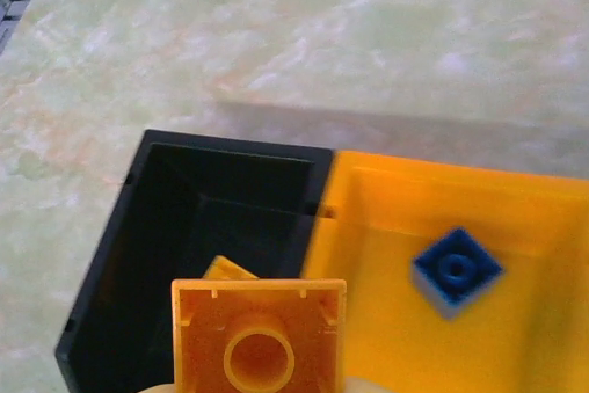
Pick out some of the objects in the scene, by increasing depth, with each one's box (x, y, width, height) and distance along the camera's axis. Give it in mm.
1. blue toy brick: [413, 227, 90, 92], 231 mm
2. yellow toy brick: [204, 255, 53, 24], 287 mm

